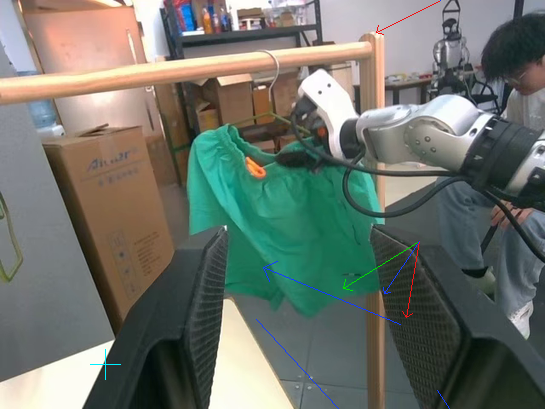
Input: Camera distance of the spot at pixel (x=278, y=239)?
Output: 19.0 inches
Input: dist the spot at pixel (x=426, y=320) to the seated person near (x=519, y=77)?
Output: 48.3 inches
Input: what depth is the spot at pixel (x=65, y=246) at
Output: 35.8 inches
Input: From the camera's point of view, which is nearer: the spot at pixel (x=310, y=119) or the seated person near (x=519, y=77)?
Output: The spot at pixel (x=310, y=119)
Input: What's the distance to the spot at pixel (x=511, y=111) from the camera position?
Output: 42.2 inches
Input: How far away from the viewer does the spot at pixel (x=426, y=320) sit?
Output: 2.8 inches
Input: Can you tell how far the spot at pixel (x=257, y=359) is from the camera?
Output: 16.1 inches
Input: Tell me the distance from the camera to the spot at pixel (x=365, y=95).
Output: 21.3 inches
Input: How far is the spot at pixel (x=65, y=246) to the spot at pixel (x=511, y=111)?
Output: 55.5 inches
